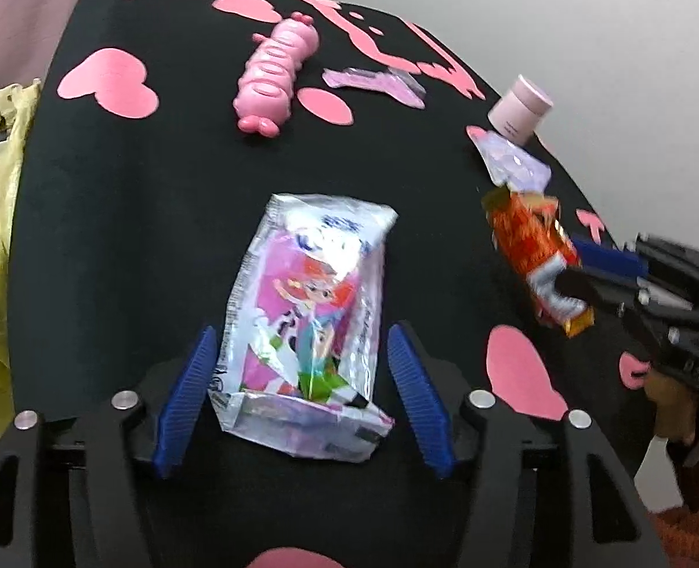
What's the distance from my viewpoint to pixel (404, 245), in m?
0.19 m
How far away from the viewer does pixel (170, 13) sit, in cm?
22 cm
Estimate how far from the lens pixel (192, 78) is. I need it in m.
0.19 m
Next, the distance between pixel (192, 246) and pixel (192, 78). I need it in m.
0.13 m
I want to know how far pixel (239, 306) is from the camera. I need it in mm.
123 mm
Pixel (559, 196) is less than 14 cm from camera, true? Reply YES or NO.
NO
